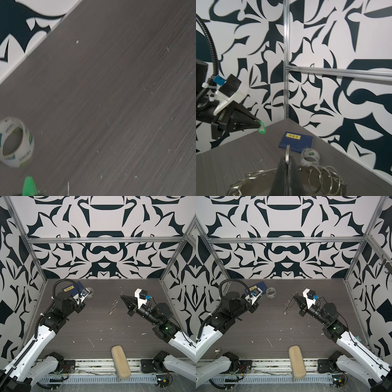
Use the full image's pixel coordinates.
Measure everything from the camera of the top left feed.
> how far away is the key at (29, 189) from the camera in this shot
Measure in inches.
3.7 in
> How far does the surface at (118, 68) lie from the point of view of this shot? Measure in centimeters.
51.7 cm
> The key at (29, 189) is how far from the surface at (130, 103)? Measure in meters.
0.380 m
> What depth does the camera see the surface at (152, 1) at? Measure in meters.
0.619 m
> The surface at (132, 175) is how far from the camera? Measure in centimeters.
39.0 cm
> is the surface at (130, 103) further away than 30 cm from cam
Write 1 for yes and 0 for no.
1
